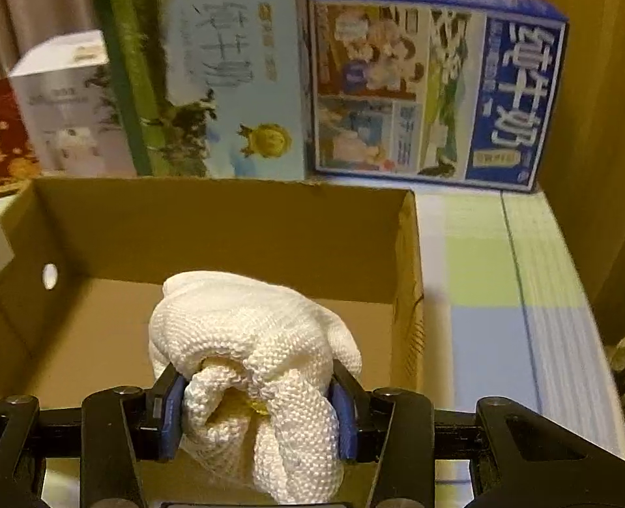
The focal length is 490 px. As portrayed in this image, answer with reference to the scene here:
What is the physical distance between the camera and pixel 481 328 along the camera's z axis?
42.8 cm

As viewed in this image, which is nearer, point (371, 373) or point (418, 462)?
point (418, 462)

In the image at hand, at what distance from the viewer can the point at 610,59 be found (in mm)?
536

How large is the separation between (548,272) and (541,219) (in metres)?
0.089

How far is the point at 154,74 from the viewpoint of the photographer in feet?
1.533

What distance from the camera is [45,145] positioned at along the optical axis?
52.7 cm

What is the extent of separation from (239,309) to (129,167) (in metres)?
0.490

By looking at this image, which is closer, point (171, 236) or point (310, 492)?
point (310, 492)

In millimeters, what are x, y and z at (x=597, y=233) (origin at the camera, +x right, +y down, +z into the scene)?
(495, -35, 738)

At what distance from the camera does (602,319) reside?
0.883 metres

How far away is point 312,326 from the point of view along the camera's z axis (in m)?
0.125

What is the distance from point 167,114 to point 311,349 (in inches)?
17.71

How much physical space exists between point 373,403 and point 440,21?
1.500 ft

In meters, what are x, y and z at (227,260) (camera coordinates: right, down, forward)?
(-0.076, 0.006, 0.430)

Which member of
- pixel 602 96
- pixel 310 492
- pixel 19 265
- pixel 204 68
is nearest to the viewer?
pixel 310 492

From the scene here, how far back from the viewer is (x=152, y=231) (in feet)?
1.360

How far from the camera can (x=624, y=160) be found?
0.642 meters

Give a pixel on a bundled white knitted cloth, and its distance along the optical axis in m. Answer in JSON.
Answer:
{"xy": [251, 356], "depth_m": 0.115}
